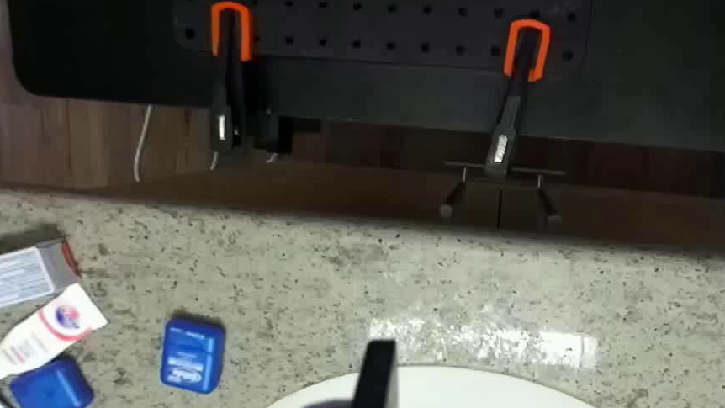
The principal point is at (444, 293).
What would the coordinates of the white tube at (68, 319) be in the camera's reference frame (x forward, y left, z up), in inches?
(18.0, 11.0, -0.8)
